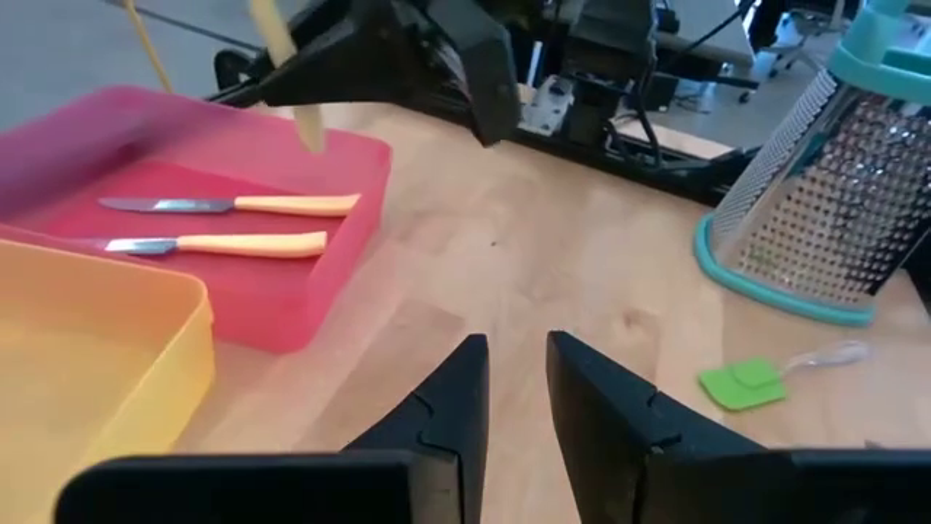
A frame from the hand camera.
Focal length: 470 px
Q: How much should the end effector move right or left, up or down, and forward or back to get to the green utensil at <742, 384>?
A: 18.3 cm right, 13.7 cm down and 18.7 cm forward, relative to the hand.
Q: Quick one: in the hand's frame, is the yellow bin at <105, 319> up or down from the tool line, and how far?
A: The up/down move of the end effector in its own frame that lines it up with the yellow bin at <105, 319> is 7.4 cm down.
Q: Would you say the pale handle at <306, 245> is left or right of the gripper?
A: Left, as far as I can tell.
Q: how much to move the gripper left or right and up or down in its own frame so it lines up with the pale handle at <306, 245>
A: The in-plane displacement from the gripper axis to the pale handle at <306, 245> amounts to 14.0 cm left and 5.5 cm down.
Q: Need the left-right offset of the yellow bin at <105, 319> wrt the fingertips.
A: Roughly 23.7 cm left.
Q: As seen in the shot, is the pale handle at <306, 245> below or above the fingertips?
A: The pale handle at <306, 245> appears above the fingertips in the shot.
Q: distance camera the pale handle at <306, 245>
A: Maybe 37.0 cm.
